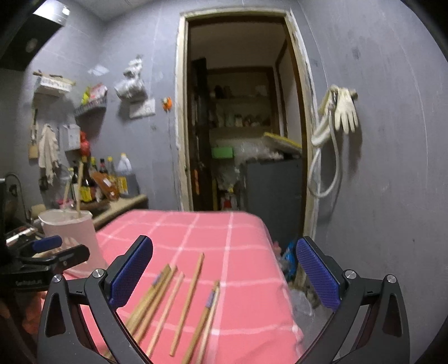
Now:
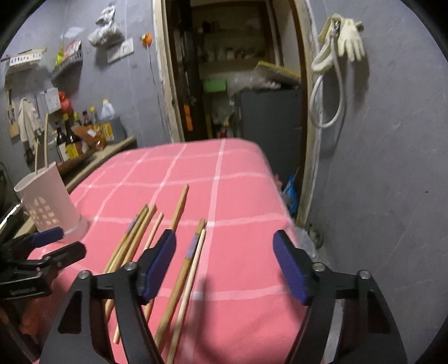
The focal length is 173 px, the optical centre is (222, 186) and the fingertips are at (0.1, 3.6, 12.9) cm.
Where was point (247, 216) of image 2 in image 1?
[252, 279]
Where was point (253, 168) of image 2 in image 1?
[257, 241]
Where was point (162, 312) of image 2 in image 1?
[188, 343]
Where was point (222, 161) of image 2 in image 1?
[231, 234]
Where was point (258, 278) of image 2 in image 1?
[260, 320]
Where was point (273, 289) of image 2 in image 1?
[272, 327]
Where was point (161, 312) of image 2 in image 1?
[187, 343]
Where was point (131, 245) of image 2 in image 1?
[157, 296]
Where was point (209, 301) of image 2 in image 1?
[224, 335]
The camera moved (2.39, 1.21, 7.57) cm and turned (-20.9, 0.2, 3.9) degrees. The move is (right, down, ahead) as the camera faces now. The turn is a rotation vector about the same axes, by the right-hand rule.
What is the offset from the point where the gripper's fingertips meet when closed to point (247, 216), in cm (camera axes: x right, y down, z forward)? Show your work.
In image 1: (252, 279)
Lens distortion: too large to triangulate
Depth by eye ~ 22.3 cm
Right of the camera = (x - centre x) * depth / focal length = (247 - 222) * 22.3 / 173 = 3.2 cm
Down from the camera = (y - centre y) * depth / focal length = (216 - 186) * 22.3 / 173 = 3.9 cm
Offset = (right, down, depth) - fingertips = (3.2, 3.9, 22.3) - (0.1, 3.6, 12.9) = (3.1, 0.3, 9.4) cm
Between the fingers? no
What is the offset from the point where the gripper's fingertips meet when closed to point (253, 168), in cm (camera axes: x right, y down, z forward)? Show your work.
In image 1: (257, 241)
Lens distortion: small
Without the rotation = (257, 241) rotated by (20.9, -0.2, -3.9) degrees = (256, 174)
Parallax in y = 174 - 168 = 6 px, too small to triangulate
Depth by eye ~ 31.9 cm
Right of the camera ~ 5.8 cm
Down from the camera ~ -3.5 cm
Offset = (right, down, depth) - fingertips = (5.8, -3.5, 31.9) - (0.1, 3.6, 12.9) = (5.7, -7.1, 19.0) cm
Between the fingers? no
